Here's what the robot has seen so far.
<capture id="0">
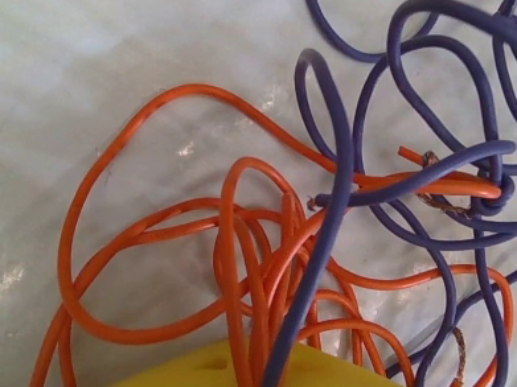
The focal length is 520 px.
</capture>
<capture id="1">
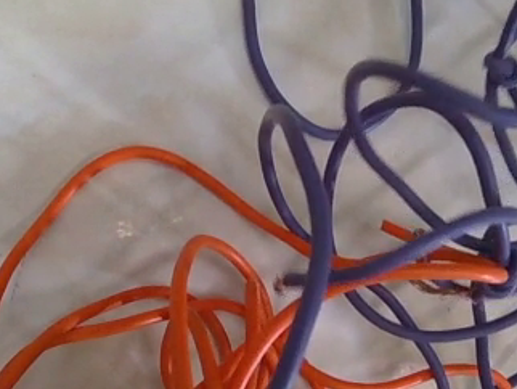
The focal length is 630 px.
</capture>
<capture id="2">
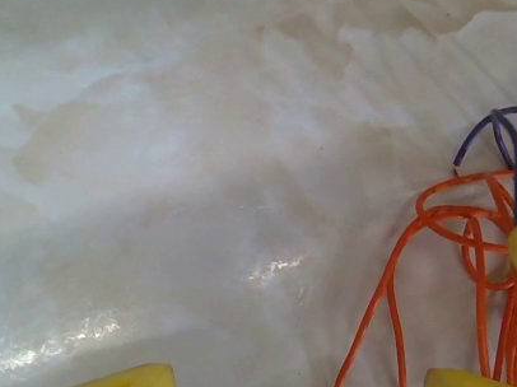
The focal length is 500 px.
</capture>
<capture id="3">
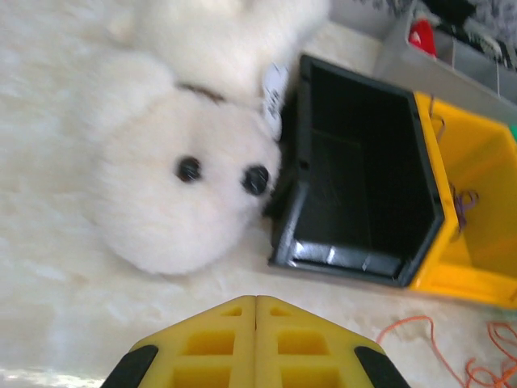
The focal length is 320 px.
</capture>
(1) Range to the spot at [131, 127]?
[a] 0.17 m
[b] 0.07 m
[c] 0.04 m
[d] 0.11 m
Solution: [a] 0.17 m
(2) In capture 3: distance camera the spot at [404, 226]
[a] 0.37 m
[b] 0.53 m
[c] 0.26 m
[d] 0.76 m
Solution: [c] 0.26 m
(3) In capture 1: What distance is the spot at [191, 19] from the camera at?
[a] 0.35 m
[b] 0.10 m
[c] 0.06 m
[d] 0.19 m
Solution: [b] 0.10 m
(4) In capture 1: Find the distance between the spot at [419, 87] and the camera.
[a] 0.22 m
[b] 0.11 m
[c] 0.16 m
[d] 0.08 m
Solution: [b] 0.11 m
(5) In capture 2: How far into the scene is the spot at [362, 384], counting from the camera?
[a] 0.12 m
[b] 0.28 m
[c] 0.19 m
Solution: [a] 0.12 m
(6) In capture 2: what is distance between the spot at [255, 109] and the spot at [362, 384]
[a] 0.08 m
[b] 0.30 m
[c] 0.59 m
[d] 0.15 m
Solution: [a] 0.08 m
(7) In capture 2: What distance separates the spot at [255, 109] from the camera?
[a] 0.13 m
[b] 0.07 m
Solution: [a] 0.13 m
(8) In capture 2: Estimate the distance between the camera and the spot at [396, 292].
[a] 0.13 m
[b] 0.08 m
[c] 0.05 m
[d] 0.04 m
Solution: [a] 0.13 m
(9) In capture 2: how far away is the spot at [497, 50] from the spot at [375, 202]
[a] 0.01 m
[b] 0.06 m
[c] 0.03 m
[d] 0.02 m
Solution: [b] 0.06 m
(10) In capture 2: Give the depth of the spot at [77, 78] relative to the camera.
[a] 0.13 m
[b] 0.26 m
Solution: [a] 0.13 m
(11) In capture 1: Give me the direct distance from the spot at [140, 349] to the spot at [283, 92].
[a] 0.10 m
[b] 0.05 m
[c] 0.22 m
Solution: [b] 0.05 m
